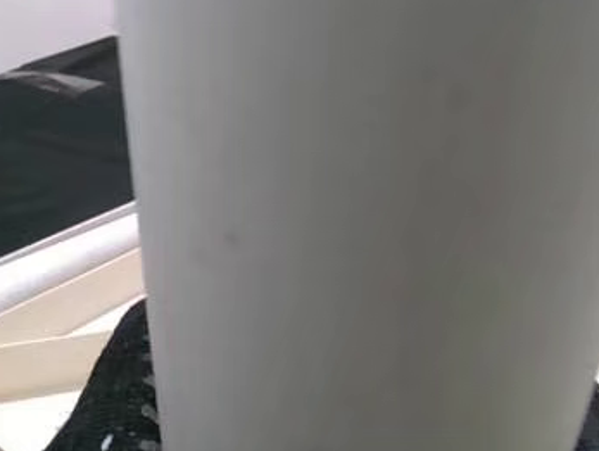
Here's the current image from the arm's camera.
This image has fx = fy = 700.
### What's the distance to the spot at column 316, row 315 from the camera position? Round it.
Somewhere near 5 cm.

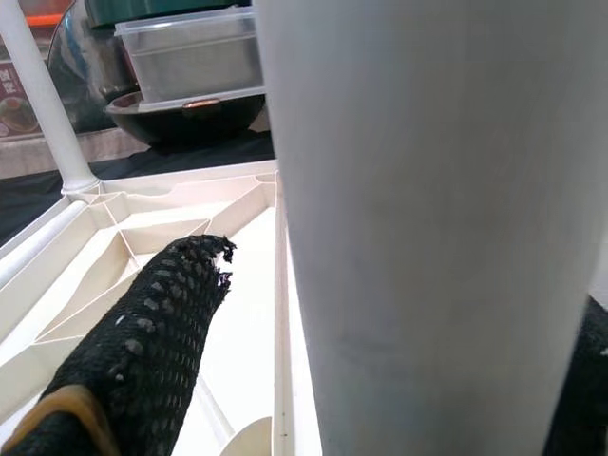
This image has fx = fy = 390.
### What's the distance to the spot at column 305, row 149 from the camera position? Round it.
Somewhere near 5 cm.

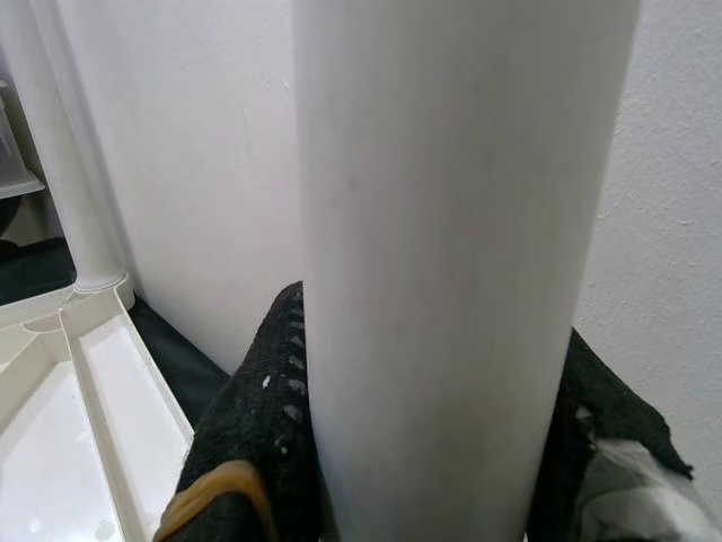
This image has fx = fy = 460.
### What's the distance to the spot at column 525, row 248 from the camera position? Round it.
Somewhere near 5 cm.

